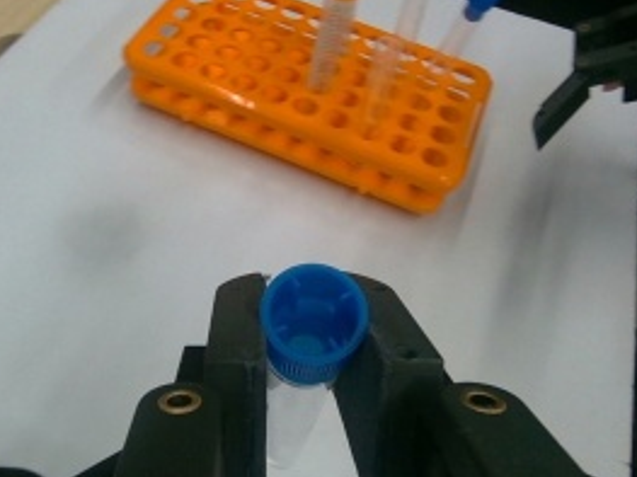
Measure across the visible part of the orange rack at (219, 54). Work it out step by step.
True size ~ 23.9 cm
Opposite edges: (145, 24), (471, 148)
Size in pixels = sqrt((471 - 145)**2 + (148 - 24)**2) = 349 px
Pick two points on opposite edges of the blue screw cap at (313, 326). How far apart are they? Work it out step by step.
True size ~ 2.1 cm
Opposite edges: (313, 265), (313, 383)
Size in pixels = 383 - 265 = 118 px
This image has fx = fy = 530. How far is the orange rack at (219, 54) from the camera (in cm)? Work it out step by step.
Depth = focal length * true size / size in pixels = 530 * 23.9 / 349 = 36.3 cm
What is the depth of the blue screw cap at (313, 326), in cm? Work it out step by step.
Depth = focal length * true size / size in pixels = 530 * 2.1 / 118 = 9.4 cm
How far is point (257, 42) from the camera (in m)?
0.372
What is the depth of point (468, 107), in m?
0.359
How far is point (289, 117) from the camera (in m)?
0.338
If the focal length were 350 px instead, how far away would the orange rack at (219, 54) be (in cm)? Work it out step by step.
Depth = focal length * true size / size in pixels = 350 * 23.9 / 349 = 24.0 cm
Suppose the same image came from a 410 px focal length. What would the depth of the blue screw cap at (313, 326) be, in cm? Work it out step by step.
Depth = focal length * true size / size in pixels = 410 * 2.1 / 118 = 7.3 cm
